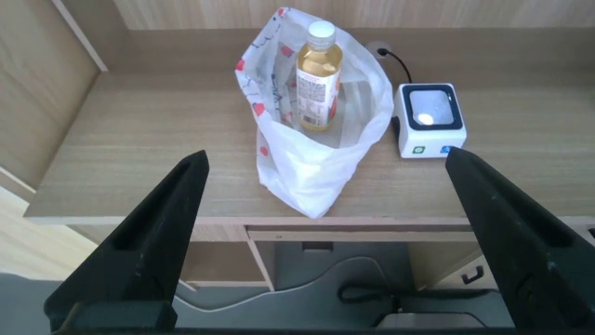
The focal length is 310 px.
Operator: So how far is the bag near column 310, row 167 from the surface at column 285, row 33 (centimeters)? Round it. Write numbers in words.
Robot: thirty centimetres
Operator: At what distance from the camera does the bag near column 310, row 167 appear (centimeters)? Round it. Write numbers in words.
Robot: thirty-eight centimetres
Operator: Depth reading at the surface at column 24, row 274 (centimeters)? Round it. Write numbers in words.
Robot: ninety-six centimetres
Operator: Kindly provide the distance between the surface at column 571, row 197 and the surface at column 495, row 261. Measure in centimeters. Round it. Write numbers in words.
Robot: fifty-two centimetres
